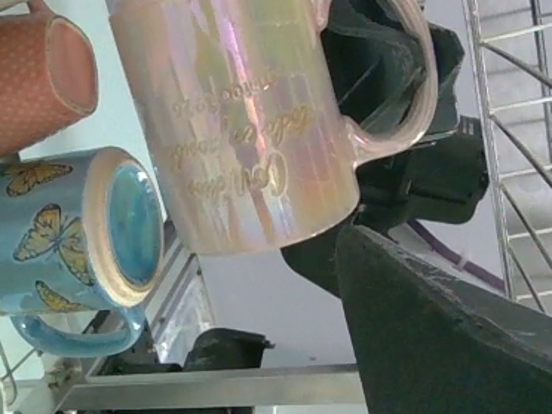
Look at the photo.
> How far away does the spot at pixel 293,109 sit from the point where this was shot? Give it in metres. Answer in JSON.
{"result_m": 0.246}
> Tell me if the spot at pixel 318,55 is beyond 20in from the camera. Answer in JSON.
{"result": false}
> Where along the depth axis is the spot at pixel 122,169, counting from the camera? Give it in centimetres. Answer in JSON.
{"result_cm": 32.0}
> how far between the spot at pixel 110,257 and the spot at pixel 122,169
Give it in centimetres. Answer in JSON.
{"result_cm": 4.7}
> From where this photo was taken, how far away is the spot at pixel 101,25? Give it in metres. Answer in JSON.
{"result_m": 0.700}
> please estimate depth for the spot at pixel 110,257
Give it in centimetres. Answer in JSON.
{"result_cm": 30.1}
